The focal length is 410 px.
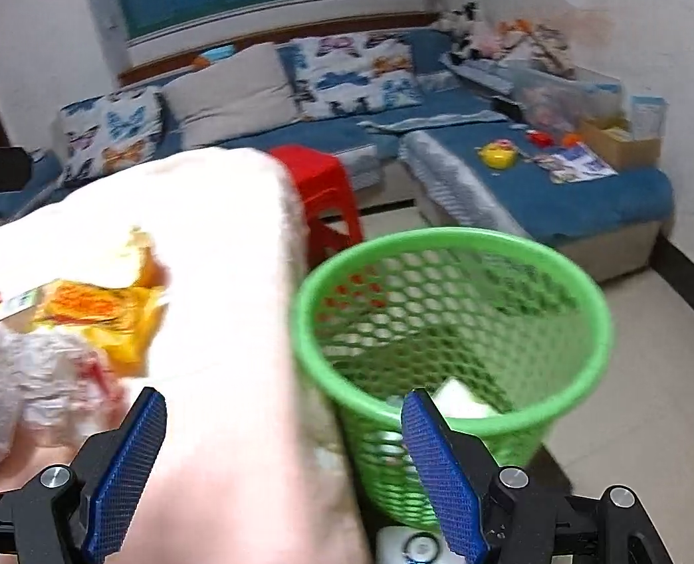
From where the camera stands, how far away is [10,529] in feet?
0.146

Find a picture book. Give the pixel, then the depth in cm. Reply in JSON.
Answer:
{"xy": [576, 164], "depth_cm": 114.3}

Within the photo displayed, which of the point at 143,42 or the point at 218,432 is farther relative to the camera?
the point at 143,42

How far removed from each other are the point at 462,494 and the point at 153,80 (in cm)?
236.7

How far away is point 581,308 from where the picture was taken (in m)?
0.325

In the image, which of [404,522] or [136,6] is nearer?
[404,522]

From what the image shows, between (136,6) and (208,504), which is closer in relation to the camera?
(208,504)

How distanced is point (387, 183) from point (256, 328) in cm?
142.7

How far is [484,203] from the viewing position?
108.5cm

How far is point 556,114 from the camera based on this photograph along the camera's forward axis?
1.289 m

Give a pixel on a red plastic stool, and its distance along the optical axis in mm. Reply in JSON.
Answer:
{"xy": [320, 186], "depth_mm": 992}

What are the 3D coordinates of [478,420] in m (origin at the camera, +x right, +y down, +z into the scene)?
(0.081, 0.081, 0.226)

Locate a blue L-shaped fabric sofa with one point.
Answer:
[513, 139]

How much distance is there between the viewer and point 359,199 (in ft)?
5.460

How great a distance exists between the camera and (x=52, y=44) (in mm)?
1534

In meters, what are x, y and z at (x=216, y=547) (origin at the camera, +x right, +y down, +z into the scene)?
(-0.061, 0.135, 0.168)

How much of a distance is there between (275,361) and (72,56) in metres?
2.352

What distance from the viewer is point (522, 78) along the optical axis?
4.666ft

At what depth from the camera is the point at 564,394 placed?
0.230 meters

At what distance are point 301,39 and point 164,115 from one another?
0.809 metres
